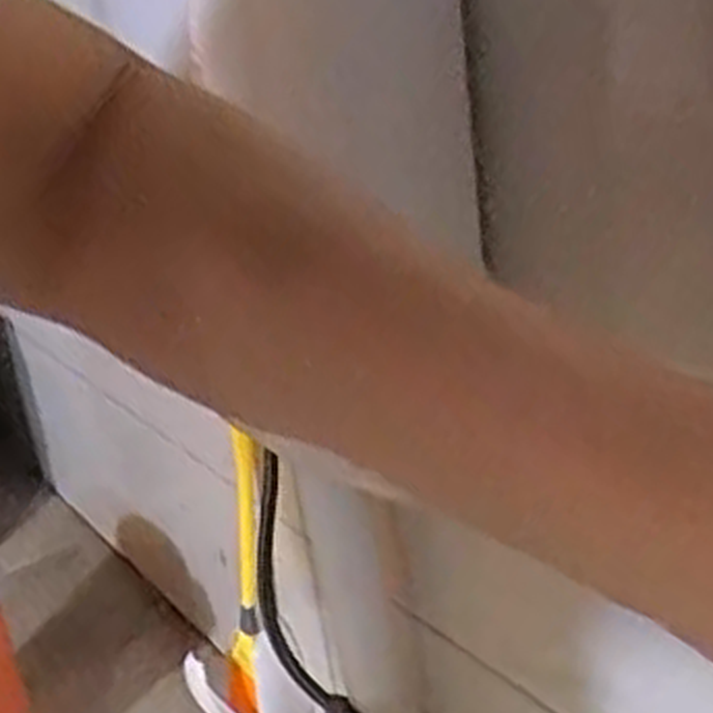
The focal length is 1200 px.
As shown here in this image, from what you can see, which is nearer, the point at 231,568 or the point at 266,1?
the point at 266,1

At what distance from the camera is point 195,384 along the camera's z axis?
1.058 ft

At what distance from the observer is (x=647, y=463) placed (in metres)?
0.210

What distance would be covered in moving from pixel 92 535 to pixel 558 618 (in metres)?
1.069

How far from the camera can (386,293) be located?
0.840 feet

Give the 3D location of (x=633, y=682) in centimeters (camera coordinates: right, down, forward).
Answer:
(18.0, 21.2, 78.2)

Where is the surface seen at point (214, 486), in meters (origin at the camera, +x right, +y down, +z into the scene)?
(-0.152, 0.139, 1.283)

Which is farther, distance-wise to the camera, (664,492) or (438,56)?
(438,56)

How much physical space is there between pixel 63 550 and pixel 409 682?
2.809ft

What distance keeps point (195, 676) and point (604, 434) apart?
3.641ft

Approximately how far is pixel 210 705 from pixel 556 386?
109.4 centimetres

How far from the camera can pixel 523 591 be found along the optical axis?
2.758 ft

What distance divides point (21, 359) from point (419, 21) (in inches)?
47.55

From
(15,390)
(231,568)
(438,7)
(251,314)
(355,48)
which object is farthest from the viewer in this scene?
(15,390)

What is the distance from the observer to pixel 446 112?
72.7cm

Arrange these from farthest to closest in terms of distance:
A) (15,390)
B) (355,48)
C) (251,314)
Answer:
(15,390) → (355,48) → (251,314)

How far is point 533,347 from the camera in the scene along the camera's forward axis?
22.0cm

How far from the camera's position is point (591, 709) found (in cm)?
83.3

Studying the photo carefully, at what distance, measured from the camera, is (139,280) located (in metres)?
0.324

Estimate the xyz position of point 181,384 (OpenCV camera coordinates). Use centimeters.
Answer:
(-4.8, 0.8, 32.7)

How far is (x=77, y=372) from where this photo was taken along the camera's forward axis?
5.102 ft

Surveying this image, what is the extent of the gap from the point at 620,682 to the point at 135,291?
1.871ft
